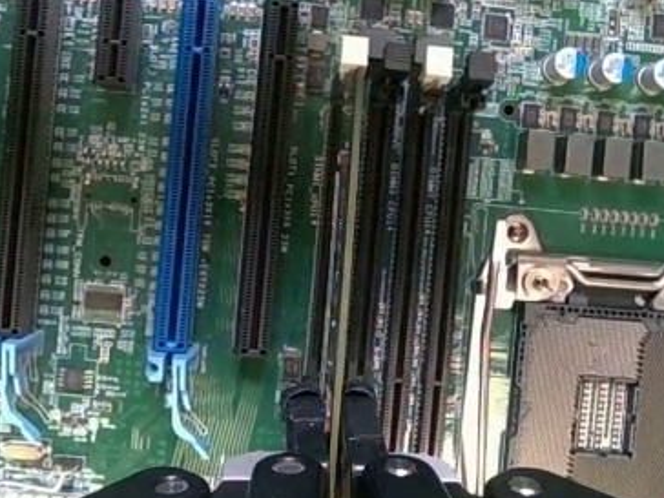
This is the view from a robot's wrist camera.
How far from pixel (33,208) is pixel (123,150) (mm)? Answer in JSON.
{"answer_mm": 27}

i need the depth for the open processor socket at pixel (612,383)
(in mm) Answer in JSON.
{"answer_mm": 202}

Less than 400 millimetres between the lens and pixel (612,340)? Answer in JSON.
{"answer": true}

